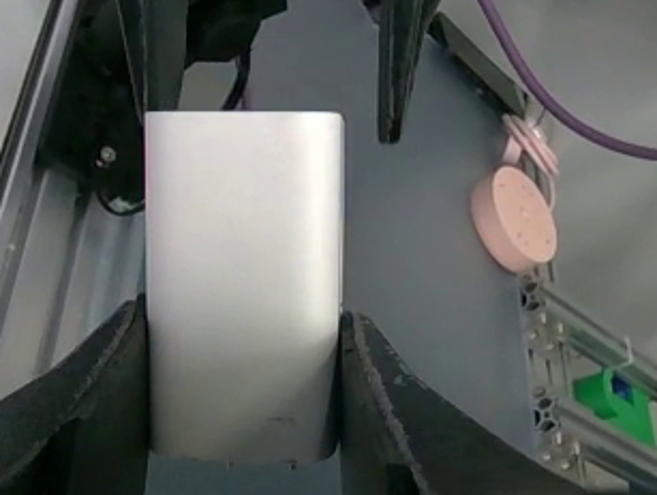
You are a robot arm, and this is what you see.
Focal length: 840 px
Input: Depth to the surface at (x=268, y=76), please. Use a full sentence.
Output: The surface at (x=268, y=76) lies at roughly 25.8 inches from the camera.
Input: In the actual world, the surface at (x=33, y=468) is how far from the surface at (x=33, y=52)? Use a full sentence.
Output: From the surface at (x=33, y=468) to the surface at (x=33, y=52) it is 18.2 inches.
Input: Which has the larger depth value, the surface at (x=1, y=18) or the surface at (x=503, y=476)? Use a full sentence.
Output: Between the surface at (x=1, y=18) and the surface at (x=503, y=476), the one lying at greater depth is the surface at (x=1, y=18).
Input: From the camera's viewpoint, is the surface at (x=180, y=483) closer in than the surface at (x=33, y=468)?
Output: No
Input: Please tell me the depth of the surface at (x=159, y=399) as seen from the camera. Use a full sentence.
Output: The surface at (x=159, y=399) has a depth from the camera of 5.2 inches.
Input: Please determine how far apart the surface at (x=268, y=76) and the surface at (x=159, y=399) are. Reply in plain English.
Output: Straight-line distance, the surface at (x=268, y=76) to the surface at (x=159, y=399): 21.5 inches.
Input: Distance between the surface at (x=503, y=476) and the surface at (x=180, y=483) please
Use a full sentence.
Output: The segment joining the surface at (x=503, y=476) and the surface at (x=180, y=483) has a length of 15.9 inches.
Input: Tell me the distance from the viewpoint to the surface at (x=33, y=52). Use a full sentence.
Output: The surface at (x=33, y=52) lies at roughly 19.3 inches from the camera.
